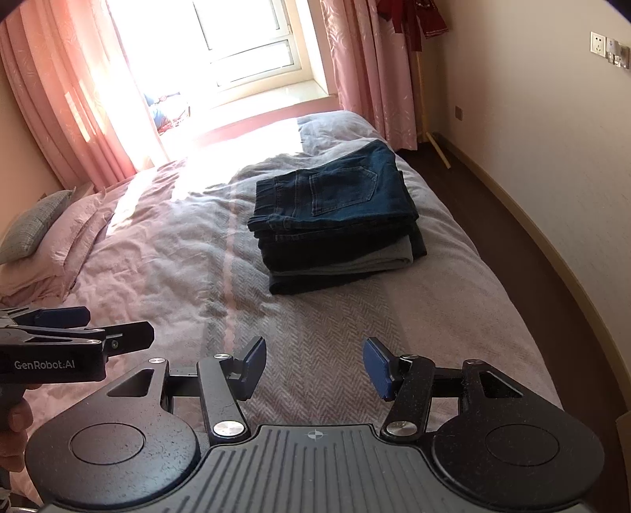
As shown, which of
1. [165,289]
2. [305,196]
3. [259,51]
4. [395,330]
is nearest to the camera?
[395,330]

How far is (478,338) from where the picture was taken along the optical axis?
426mm

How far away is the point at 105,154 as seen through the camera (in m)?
1.48

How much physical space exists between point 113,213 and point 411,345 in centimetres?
129.3

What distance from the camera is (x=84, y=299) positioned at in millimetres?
746

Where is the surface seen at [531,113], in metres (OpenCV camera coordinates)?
(1.011, -0.749, 0.944)

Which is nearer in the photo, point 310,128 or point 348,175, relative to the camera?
point 348,175

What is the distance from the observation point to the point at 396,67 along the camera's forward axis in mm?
1408

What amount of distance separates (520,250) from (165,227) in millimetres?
1586

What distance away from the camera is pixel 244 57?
6.354ft

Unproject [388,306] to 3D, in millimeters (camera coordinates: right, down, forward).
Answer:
(129, 57, 510)

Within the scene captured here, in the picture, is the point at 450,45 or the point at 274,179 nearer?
the point at 274,179

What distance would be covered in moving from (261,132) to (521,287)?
54.26 inches

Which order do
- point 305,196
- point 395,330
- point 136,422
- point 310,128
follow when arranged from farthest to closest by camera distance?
point 310,128 > point 305,196 > point 395,330 > point 136,422

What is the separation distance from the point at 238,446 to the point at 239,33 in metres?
2.65

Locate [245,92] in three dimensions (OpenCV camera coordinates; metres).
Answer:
(-0.606, -1.560, 2.135)

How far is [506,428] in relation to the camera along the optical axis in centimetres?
5.0

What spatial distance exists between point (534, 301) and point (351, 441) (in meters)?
1.40

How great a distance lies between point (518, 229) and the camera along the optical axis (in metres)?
1.33

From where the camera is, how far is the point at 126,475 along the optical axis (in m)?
0.04

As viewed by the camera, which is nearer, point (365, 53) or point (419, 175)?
point (419, 175)

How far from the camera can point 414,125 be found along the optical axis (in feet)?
5.71

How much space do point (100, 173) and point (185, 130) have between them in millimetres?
704
